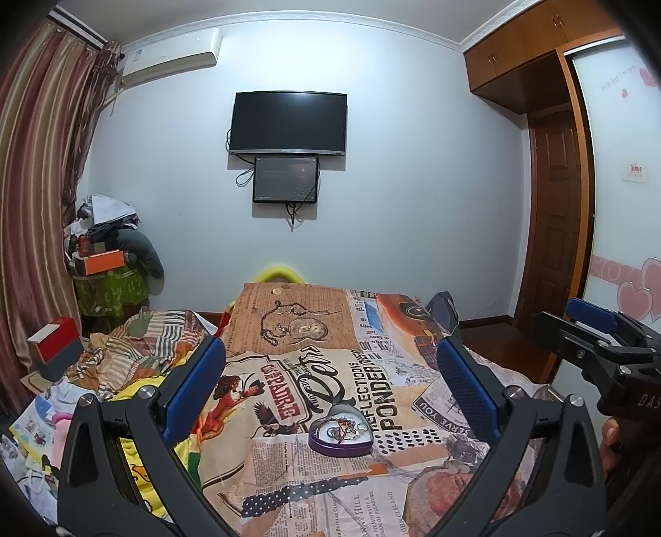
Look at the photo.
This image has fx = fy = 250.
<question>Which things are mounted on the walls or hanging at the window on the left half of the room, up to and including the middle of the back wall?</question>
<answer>Air conditioner, two dark screens, striped curtain</answer>
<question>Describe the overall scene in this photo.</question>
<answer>This is a bedroom with pale walls, seen from above a bed covered in a busy print, with an open container of small items resting on it. Clothes and other belongings are piled up on the left, and a door and overhead cupboards are on the right. Dark gripper arms with blue pads reach in from the lower edges of the view.</answer>
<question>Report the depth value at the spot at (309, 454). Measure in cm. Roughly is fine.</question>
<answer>31 centimetres</answer>
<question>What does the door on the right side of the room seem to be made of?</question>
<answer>It seems to be made of dark brown wood.</answer>
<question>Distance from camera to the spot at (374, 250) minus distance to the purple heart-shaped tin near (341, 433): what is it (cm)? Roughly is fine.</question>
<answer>138 centimetres</answer>
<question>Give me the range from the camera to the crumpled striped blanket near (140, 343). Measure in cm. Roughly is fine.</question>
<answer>81 centimetres</answer>
